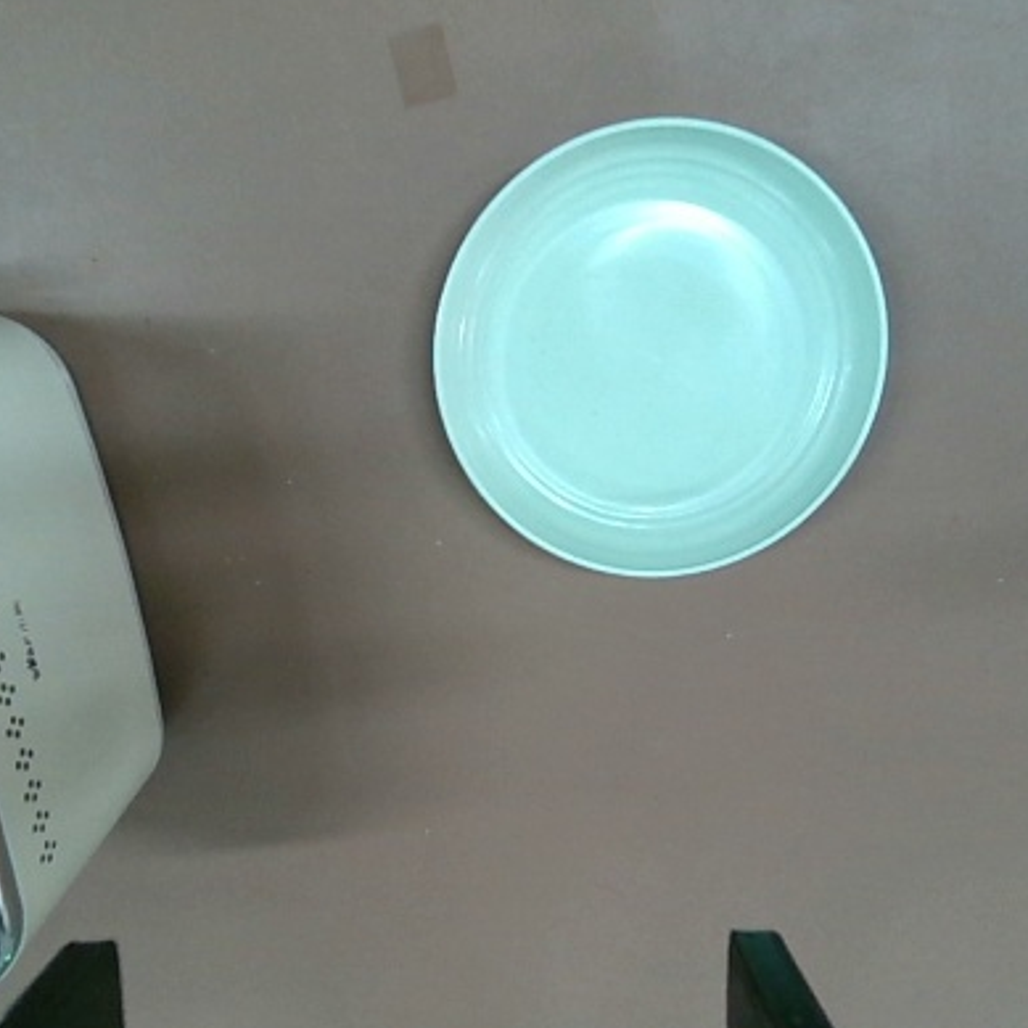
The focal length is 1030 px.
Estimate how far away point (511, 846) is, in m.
0.555
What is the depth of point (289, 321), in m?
0.473
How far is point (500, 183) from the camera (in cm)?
45.3
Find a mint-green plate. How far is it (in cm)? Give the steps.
Position in the image: (661, 321)
Endpoints: (498, 511), (823, 186)
Apparent size = sqrt((823 - 498)**2 + (511 - 186)**2) = 460 px
Real size ~ 19.9 cm
Distance = focal length * real size / apparent size = 1030 * 19.9 / 460 = 44.6 cm
